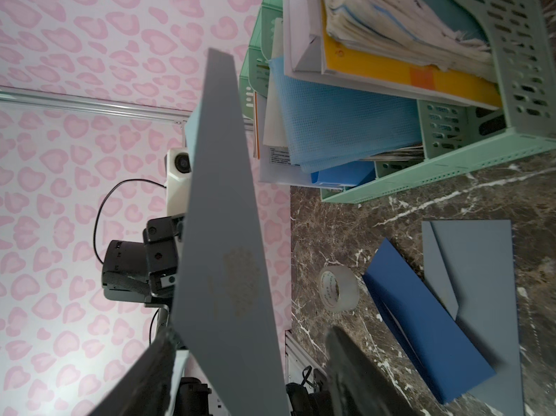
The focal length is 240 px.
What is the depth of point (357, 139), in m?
0.314
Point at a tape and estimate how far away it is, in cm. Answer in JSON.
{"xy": [345, 286], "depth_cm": 53.1}
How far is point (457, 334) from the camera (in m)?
0.332
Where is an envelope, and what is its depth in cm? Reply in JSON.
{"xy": [446, 358], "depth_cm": 34.7}
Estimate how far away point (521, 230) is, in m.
0.277
